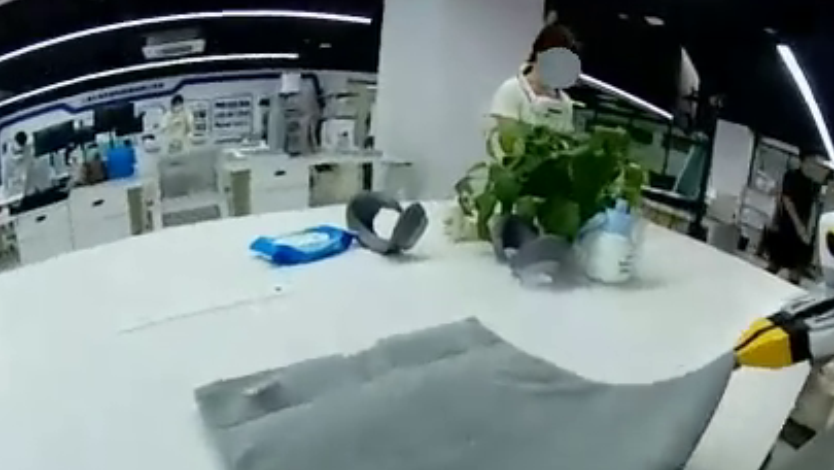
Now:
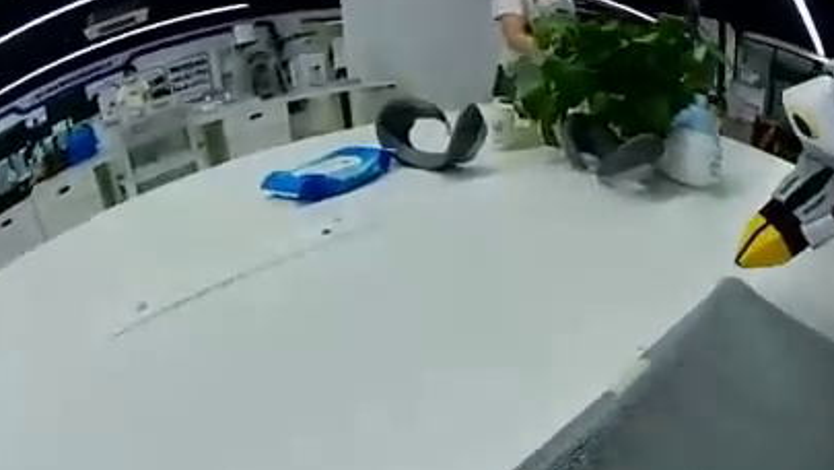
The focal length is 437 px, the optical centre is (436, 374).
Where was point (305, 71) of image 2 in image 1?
[334, 136]
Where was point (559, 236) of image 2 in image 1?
[439, 311]
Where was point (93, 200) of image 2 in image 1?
[122, 219]
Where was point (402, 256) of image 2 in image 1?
[320, 312]
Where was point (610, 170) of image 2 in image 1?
[522, 263]
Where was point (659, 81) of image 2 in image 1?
[576, 189]
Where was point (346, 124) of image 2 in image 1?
[365, 193]
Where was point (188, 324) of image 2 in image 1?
[174, 332]
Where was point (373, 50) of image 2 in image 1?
[398, 125]
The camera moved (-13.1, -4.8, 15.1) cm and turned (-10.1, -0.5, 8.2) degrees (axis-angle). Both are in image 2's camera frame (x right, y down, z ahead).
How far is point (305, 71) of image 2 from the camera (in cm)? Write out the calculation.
Same point in image 1: (334, 136)
Lens distortion: too large to triangulate
Depth by eye ≈ 275.1 cm
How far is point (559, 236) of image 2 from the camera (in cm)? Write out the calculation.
Same point in image 1: (439, 311)
Lens distortion: too large to triangulate
Depth by eye ≈ 40.3 cm
